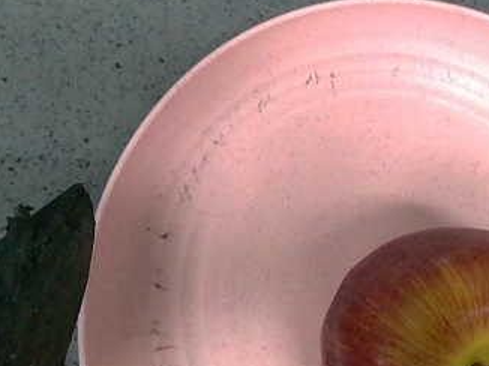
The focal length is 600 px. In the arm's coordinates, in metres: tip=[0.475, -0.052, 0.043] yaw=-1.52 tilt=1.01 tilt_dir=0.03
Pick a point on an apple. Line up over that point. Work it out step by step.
Apple: pixel (459, 336)
Going straight down, the gripper lands at: (289, 316)
Error right in the image ~ 0.039 m
Error up in the image ~ -0.013 m
Image right, in the arm's axes = (cos(yaw), sin(yaw)) = (cos(-1.52), sin(-1.52)) = (0.051, -0.999)
Image up, in the arm's axes = (-sin(yaw), cos(yaw)) = (0.999, 0.051)
Move = error right * image right + error up * image up = 0.039 * (0.051, -0.999) + (-0.013) * (0.999, 0.051) = (-0.011, -0.040) m
Goal = tip + move = (0.475, -0.052) + (-0.011, -0.040) = (0.464, -0.092) m
Length of the move = sqrt((-0.011)**2 + (-0.040)**2) = 0.041 m
Lined up to begin with (within 0.02 m)? 0.041 >= 0.02, so no
